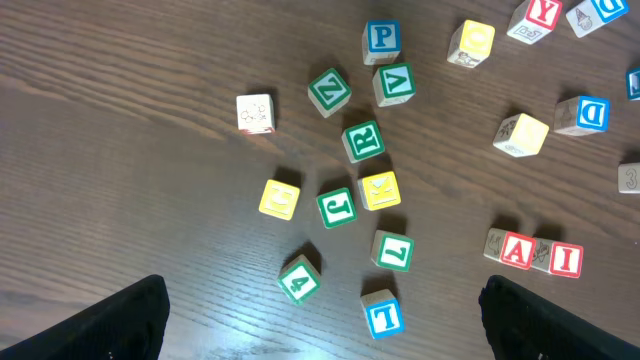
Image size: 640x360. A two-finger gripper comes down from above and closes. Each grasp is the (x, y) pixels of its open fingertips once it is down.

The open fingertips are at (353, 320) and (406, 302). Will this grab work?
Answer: Yes

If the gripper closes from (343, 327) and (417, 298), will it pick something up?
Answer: Yes

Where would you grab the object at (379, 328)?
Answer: [[353, 318], [405, 300]]

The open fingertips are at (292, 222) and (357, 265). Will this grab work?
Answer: No

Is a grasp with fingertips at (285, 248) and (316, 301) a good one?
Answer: Yes

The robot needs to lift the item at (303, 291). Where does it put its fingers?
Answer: [[278, 293], [322, 257]]

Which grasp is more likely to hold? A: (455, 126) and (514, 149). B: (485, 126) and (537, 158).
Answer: B

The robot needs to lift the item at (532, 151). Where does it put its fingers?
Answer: [[488, 125], [533, 157]]

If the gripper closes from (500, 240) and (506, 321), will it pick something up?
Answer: No

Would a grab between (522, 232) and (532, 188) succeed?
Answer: No

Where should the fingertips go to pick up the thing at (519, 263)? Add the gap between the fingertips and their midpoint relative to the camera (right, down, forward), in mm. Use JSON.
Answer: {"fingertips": [[491, 279], [514, 212]], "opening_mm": 70, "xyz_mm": [178, 64, 317]}

